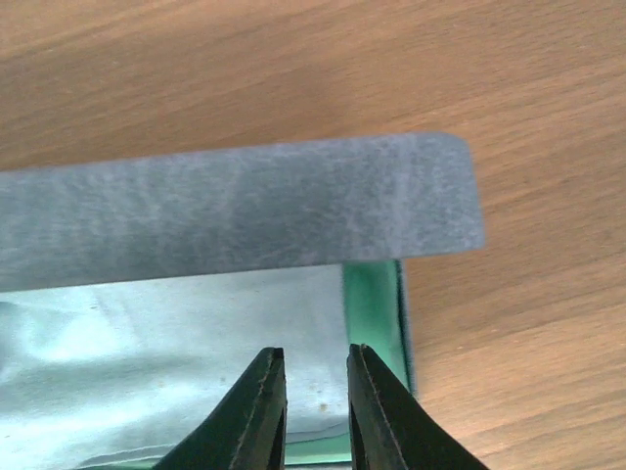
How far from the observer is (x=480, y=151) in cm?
13.0

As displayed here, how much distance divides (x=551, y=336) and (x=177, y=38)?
6.53 inches

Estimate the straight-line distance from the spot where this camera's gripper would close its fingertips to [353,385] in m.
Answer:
0.01

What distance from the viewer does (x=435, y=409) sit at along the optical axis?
0.13 m

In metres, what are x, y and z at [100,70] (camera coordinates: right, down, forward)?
(-0.078, -0.060, 0.137)

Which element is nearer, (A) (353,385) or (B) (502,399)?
(A) (353,385)

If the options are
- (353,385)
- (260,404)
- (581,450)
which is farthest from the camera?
(581,450)

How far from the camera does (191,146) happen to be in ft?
0.44

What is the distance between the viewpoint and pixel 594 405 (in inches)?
4.95

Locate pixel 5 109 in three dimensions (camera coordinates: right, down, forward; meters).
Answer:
(-0.113, -0.047, 0.139)

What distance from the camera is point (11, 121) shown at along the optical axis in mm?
139

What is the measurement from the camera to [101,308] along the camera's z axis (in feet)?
0.42

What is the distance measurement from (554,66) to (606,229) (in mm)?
58

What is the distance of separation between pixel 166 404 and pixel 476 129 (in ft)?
0.47

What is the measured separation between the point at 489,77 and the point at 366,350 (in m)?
0.10

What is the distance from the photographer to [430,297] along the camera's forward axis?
12.9 centimetres

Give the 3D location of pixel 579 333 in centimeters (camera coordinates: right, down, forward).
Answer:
(8.9, 3.2, 12.7)

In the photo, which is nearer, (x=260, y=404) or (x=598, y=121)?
(x=260, y=404)

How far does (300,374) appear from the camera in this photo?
130 millimetres

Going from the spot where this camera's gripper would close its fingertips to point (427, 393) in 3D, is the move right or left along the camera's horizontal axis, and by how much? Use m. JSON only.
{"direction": "right", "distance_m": 0.038}

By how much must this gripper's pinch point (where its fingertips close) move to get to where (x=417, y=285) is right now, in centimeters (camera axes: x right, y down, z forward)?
(3.4, -1.6, 3.4)

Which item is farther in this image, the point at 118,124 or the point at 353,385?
the point at 118,124

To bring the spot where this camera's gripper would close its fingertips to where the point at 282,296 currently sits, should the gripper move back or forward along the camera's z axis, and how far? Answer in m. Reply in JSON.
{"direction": "forward", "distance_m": 0.033}

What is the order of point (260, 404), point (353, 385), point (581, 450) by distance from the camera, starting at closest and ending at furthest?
point (260, 404), point (353, 385), point (581, 450)

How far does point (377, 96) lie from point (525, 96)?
0.05m

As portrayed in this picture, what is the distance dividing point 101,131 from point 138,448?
0.369 feet

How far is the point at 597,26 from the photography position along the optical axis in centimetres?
12.9
